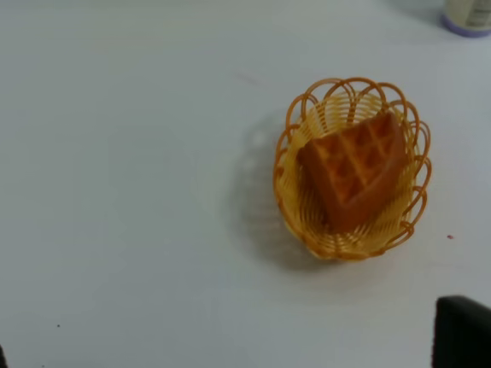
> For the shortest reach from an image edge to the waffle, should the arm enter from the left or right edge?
right
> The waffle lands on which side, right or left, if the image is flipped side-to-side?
left
